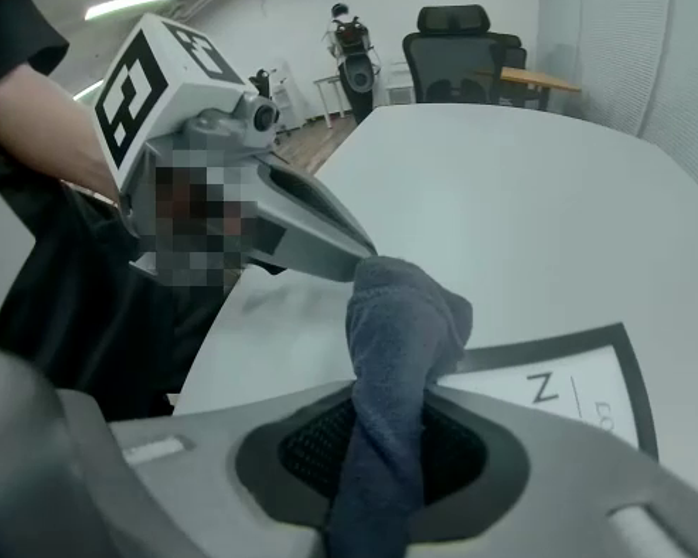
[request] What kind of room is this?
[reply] It looks like an office or lab room with white walls.
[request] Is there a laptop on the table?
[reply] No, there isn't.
[request] How much distance separates the camera from the spot at pixel [547, 300]? Reply in plain English.
[reply] Roughly 13.0 cm.
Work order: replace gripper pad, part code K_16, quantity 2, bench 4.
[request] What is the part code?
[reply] The part code is K_16.
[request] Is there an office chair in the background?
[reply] Yes, a dark one.
[request] Seen from the camera, which is farther off, the dark blue cloth seen at [399, 332] or the spot at pixel [407, 436]? Reply in plain English.
[reply] The dark blue cloth seen at [399, 332].
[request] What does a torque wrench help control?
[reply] How tightly a bolt is turned
